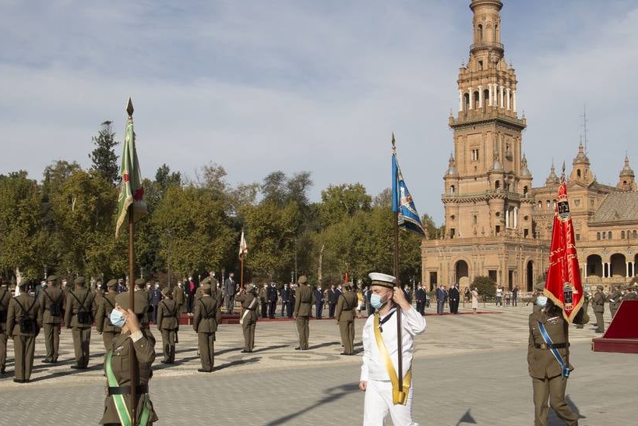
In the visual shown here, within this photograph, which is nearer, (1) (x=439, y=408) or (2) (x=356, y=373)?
(1) (x=439, y=408)

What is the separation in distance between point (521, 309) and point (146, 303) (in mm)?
46905

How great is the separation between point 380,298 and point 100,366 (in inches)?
513

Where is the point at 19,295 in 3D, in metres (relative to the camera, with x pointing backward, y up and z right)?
(-15.84, -1.64, -5.96)

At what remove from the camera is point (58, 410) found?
12396 millimetres

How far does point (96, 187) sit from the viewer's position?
6874cm

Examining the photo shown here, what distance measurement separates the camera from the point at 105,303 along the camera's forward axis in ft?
60.5

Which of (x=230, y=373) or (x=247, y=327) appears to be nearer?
(x=230, y=373)

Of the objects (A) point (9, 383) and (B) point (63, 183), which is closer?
(A) point (9, 383)

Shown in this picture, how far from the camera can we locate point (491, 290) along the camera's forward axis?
72.7 meters

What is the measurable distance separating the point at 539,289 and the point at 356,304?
1114 cm

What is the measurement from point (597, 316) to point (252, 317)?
17.2m

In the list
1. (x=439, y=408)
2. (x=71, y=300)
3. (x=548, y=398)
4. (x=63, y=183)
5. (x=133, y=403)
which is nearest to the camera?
(x=133, y=403)

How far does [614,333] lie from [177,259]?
2135 inches

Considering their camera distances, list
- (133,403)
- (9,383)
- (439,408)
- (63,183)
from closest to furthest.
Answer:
(133,403), (439,408), (9,383), (63,183)

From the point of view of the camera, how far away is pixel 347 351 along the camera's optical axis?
72.3 ft

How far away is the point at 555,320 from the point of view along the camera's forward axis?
964cm

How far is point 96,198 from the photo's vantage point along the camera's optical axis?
68.5m

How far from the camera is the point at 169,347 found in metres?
19.2

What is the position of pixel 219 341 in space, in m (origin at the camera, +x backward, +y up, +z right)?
(-25.83, -4.17, -3.24)

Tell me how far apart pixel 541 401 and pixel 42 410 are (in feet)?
24.9

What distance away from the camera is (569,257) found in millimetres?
11930

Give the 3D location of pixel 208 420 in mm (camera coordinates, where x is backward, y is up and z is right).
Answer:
(-11572, -3015, -1612)
